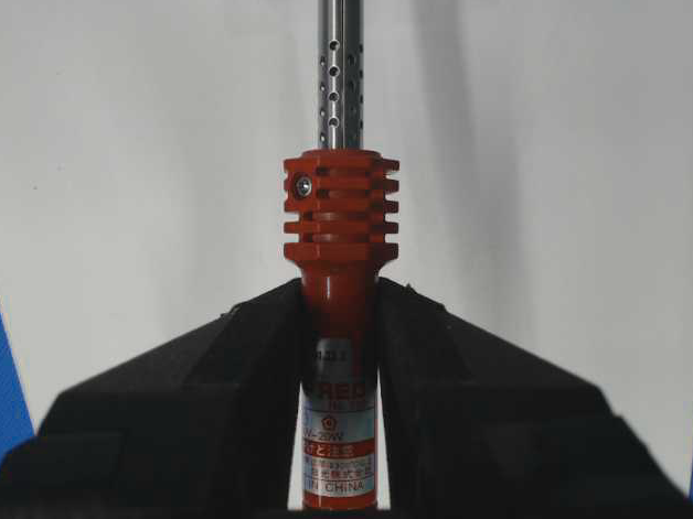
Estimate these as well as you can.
Estimate how far from the lens the soldering iron at pixel (338, 233) is.
[A] 8.0 inches
[B] 11.3 inches
[C] 16.0 inches
[D] 5.6 inches
-> [D] 5.6 inches
Need depth of pixel (185, 71) from the camera.
[A] 24.4 inches
[B] 7.8 inches
[C] 13.8 inches
-> [B] 7.8 inches
Of pixel (437, 321) and pixel (283, 55), is the latter farther from the camera?
[A] No
[B] Yes
-> [B] Yes
How far does pixel (457, 148) lie from the point of view of this shot?
[A] 6.0 inches
[B] 8.4 inches
[C] 11.9 inches
-> [B] 8.4 inches
What's the camera depth reading for pixel (284, 92)?
[A] 1.0 inches
[B] 8.0 inches
[C] 4.0 inches
[D] 2.0 inches
-> [B] 8.0 inches
Using depth, how far is pixel (283, 55) from the soldering iron at pixel (338, 233)?
[A] 1.8 inches
[B] 9.2 inches
[C] 5.3 inches
[D] 3.1 inches
-> [D] 3.1 inches
